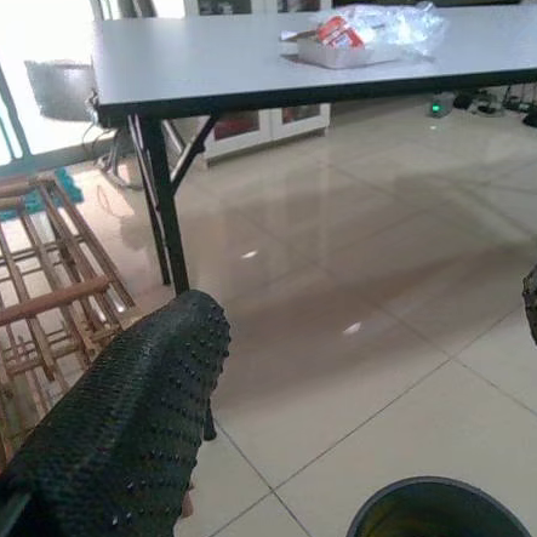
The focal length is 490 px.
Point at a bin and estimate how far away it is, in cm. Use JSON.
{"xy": [440, 527], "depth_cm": 73.7}
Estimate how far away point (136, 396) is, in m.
0.064
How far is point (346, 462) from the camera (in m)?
0.994
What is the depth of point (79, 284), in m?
0.672
